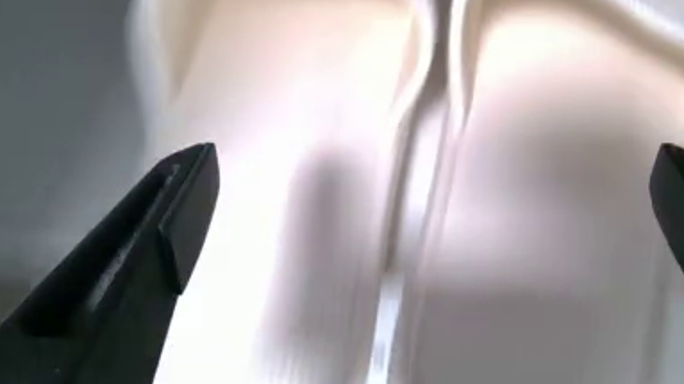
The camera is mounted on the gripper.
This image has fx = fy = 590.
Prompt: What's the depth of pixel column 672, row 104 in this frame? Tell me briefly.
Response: Pixel column 672, row 104 is at a depth of 18.7 cm.

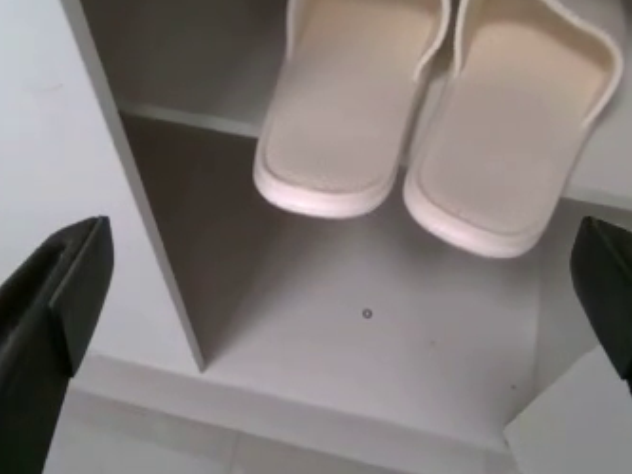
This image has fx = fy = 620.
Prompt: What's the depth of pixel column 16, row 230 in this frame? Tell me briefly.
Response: Pixel column 16, row 230 is at a depth of 39.0 cm.

